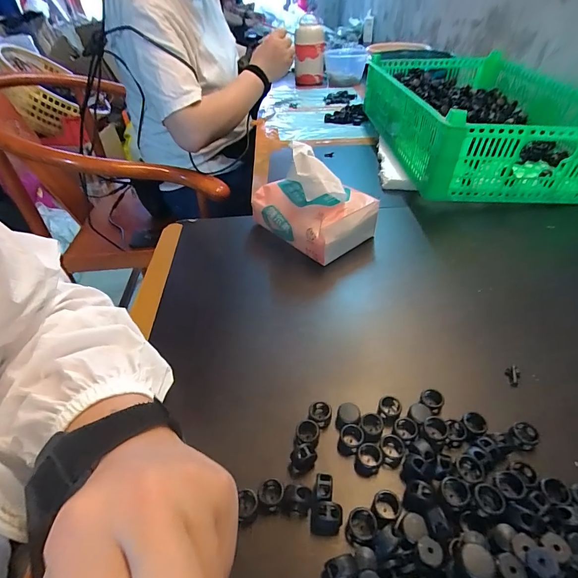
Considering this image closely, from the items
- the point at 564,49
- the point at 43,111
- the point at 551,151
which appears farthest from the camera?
the point at 43,111

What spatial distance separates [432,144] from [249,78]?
1.581 feet

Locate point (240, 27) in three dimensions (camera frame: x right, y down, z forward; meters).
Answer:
(-0.304, -1.650, 2.195)

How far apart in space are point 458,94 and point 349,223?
0.459 meters

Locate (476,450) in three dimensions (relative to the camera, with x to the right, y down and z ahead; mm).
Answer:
(124, 106, 230)

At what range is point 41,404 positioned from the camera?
218mm

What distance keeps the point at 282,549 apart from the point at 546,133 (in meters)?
0.520

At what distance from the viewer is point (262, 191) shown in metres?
0.451

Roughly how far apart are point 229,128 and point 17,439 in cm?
72.0

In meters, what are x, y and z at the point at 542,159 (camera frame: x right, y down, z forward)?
(0.405, -0.206, 0.556)

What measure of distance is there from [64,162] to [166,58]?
293 mm

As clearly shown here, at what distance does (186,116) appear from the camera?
0.693 m

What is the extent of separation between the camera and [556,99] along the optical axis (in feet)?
1.980

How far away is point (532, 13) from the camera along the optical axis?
731 mm

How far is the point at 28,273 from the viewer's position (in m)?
0.254

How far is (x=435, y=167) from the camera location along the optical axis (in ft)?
1.620

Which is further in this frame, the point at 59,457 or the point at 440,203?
the point at 440,203

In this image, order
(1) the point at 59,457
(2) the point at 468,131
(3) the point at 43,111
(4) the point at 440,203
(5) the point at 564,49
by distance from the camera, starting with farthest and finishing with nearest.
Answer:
(3) the point at 43,111, (5) the point at 564,49, (4) the point at 440,203, (2) the point at 468,131, (1) the point at 59,457

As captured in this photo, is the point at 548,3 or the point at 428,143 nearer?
the point at 428,143

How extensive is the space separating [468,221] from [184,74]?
0.605 meters

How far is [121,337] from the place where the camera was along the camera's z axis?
262 mm

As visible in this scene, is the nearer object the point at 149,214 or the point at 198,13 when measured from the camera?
the point at 198,13

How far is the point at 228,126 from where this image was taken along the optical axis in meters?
0.773
